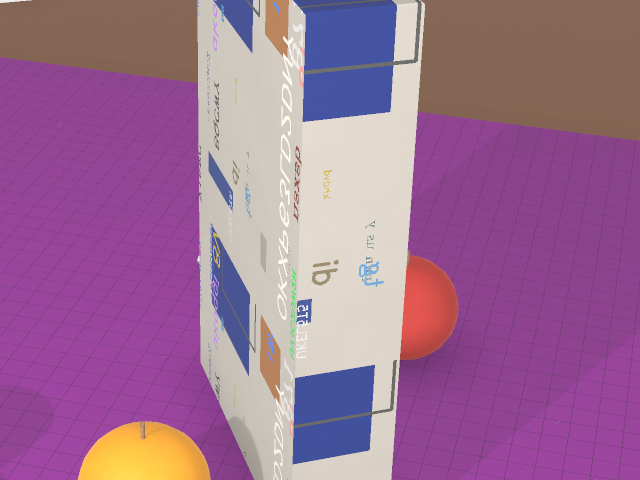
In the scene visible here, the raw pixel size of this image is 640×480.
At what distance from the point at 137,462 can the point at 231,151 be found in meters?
0.17

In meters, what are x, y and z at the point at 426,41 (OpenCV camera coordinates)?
(0.250, -0.466, 3.507)

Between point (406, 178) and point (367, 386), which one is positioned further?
point (367, 386)

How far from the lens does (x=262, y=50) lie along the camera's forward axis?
732 millimetres

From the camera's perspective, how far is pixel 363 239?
2.381 ft

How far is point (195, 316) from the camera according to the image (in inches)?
40.17

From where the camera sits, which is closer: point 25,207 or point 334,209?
point 334,209

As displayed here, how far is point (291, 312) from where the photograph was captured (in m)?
0.74

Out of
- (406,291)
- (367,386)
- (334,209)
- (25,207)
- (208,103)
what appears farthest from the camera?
(25,207)

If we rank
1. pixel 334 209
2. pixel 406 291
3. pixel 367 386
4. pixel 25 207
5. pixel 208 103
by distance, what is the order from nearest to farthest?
1. pixel 334 209
2. pixel 367 386
3. pixel 208 103
4. pixel 406 291
5. pixel 25 207

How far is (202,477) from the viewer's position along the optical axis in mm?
797

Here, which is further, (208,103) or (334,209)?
(208,103)

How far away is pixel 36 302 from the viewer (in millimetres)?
1029

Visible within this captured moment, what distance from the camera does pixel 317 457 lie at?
2.574ft

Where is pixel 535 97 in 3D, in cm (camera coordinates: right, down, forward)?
(46.9, -31.0, 325.0)

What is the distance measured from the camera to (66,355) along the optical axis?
3.198ft

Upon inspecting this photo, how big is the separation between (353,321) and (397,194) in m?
0.07

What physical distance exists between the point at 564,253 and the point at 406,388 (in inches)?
8.59

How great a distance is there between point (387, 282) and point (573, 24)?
9.832 ft

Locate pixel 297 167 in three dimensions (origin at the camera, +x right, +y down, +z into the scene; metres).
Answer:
(-0.011, -0.034, 0.700)

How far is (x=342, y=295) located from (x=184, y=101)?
0.62m

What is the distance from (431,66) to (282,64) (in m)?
2.71

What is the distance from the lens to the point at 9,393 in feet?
3.07
